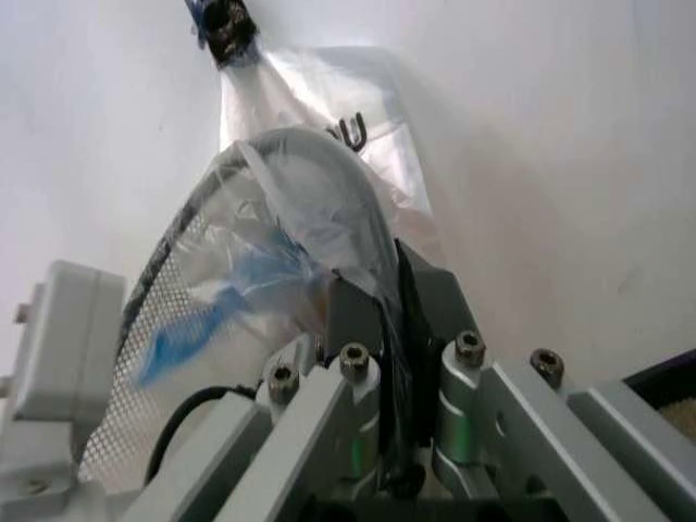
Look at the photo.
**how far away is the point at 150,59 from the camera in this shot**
41.4 cm

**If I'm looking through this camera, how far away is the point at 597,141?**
39.0 cm

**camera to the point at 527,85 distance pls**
38.1 cm

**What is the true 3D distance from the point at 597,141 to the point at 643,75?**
6.1 cm

